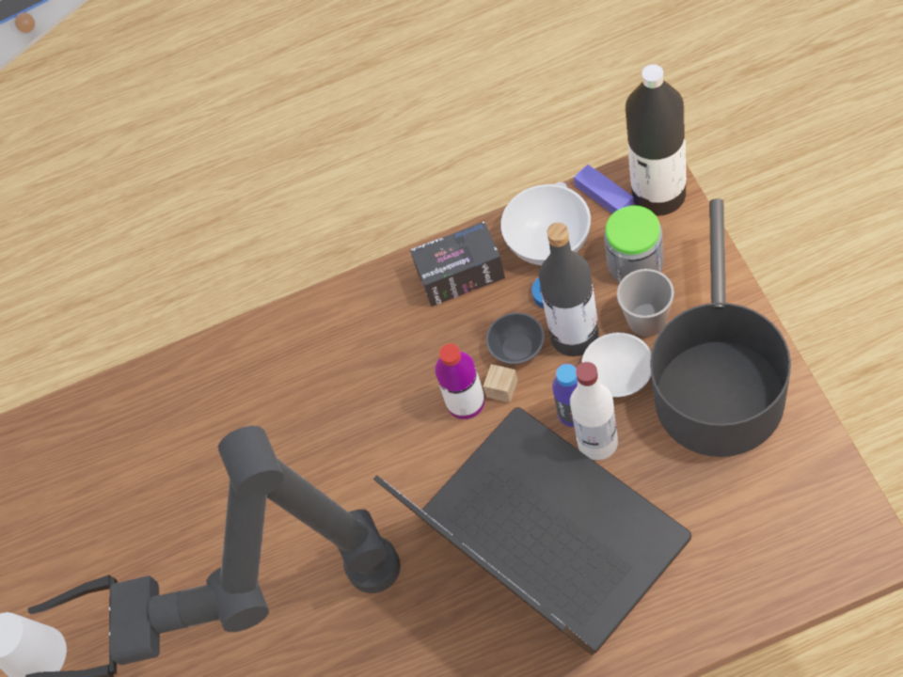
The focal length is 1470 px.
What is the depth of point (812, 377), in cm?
220.8
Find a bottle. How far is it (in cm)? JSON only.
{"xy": [594, 414], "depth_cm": 207.0}
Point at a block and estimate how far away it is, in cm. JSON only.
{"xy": [602, 189], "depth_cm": 239.8}
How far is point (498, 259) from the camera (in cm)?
232.2
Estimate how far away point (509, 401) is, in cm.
226.0
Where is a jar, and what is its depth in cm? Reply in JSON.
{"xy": [633, 242], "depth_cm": 224.5}
